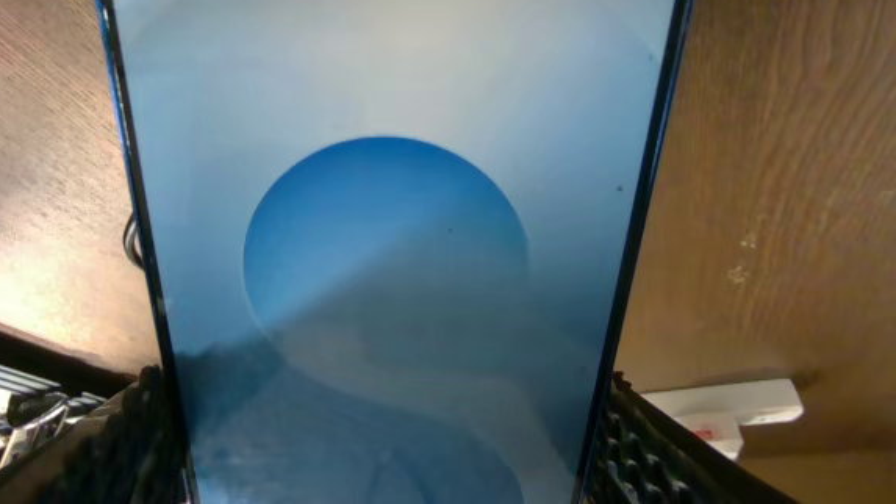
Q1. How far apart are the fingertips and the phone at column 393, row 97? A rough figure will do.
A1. 6 centimeters

